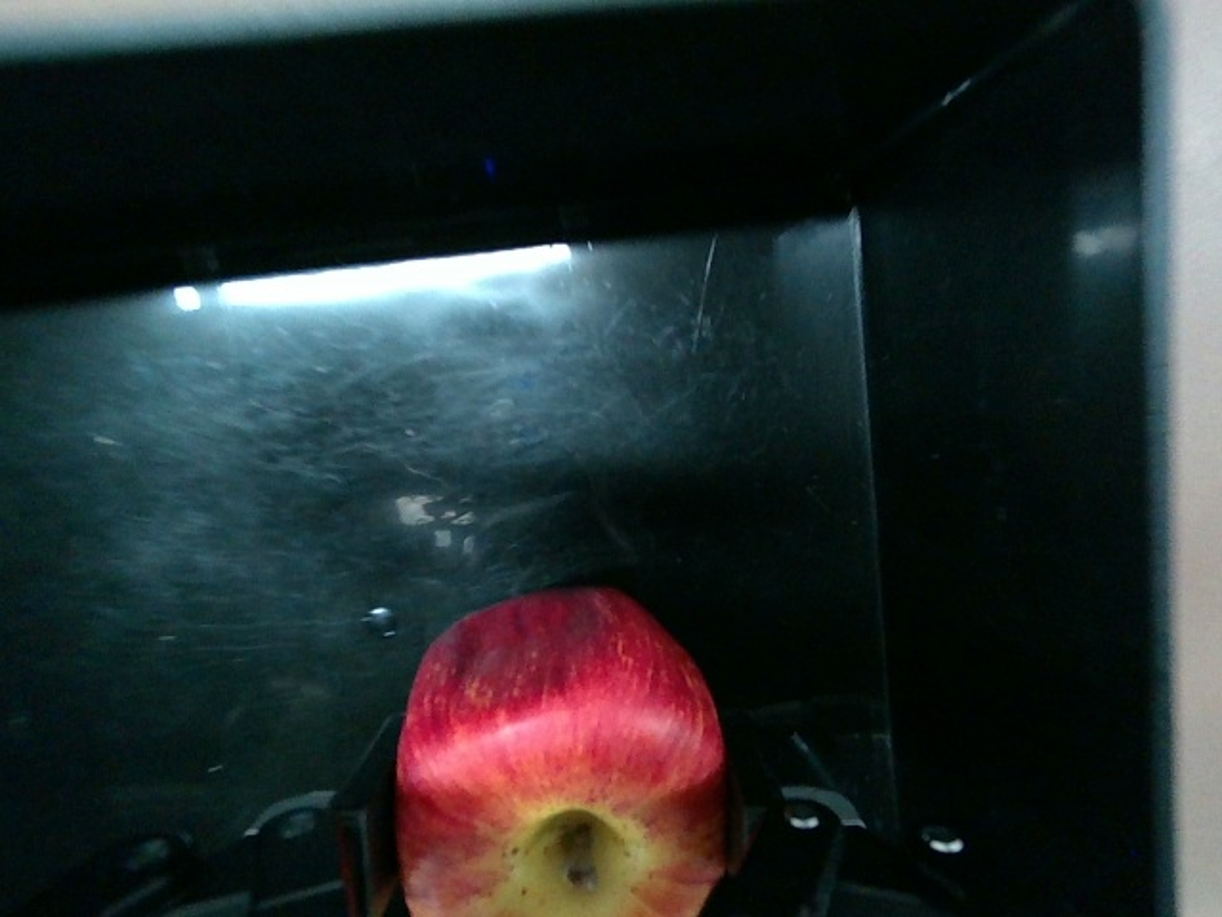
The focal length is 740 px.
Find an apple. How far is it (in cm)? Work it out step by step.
Location: (562, 763)
Edges: (398, 752), (724, 752)
Size in pixels = 724 - 398 = 326 px
Physical size ≈ 5.8 cm
Depth = focal length * physical size / size in pixels = 740 * 5.8 / 326 = 13.2 cm
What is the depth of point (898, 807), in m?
0.239
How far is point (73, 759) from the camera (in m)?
0.209
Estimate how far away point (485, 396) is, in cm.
20.7
